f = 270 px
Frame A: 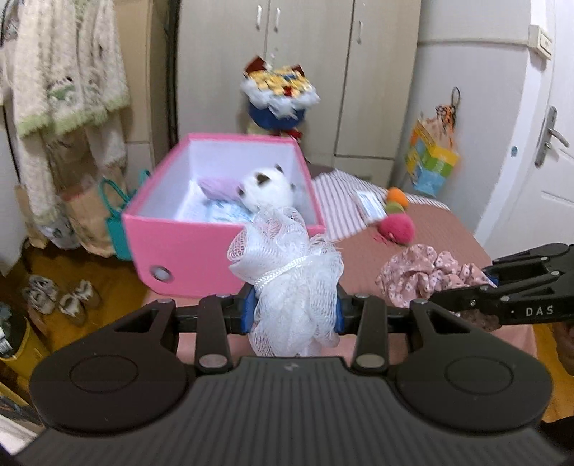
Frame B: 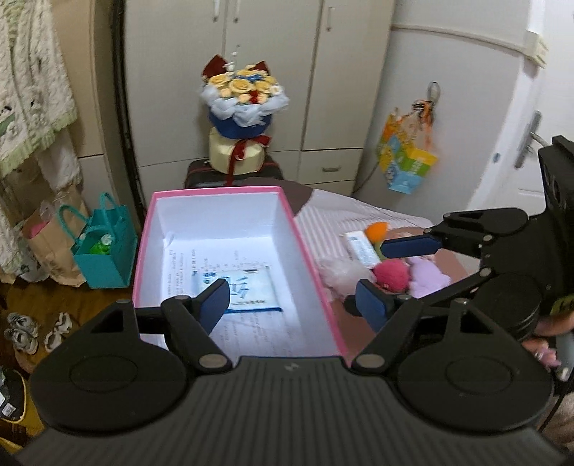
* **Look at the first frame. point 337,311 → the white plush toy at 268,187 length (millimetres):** 284
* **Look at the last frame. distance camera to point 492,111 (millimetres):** 579
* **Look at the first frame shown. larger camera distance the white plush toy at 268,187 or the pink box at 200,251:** white plush toy
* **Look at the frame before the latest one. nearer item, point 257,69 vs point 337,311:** point 337,311
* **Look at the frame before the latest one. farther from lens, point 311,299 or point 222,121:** point 222,121
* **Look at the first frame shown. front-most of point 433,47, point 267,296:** point 267,296
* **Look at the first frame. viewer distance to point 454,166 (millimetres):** 848
